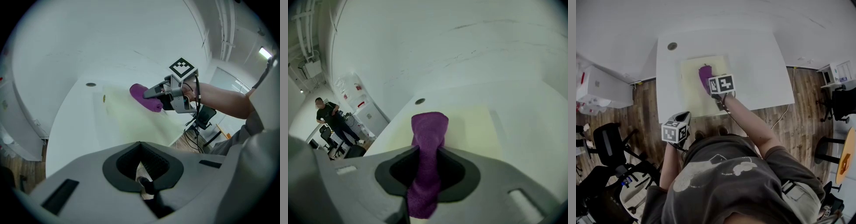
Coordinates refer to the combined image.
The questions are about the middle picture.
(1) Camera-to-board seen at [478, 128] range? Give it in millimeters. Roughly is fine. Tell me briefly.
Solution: About 189 millimetres.
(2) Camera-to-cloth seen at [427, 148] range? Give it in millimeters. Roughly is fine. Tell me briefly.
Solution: About 94 millimetres.
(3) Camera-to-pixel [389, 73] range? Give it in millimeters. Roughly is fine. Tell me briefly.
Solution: About 526 millimetres.
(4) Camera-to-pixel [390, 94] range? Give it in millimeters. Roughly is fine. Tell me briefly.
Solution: About 687 millimetres.
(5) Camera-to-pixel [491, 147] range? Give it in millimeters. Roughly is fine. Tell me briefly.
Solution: About 135 millimetres.
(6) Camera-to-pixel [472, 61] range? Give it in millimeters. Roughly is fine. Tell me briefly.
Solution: About 304 millimetres.
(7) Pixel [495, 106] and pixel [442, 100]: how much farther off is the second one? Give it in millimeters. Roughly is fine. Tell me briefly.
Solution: by 155 millimetres
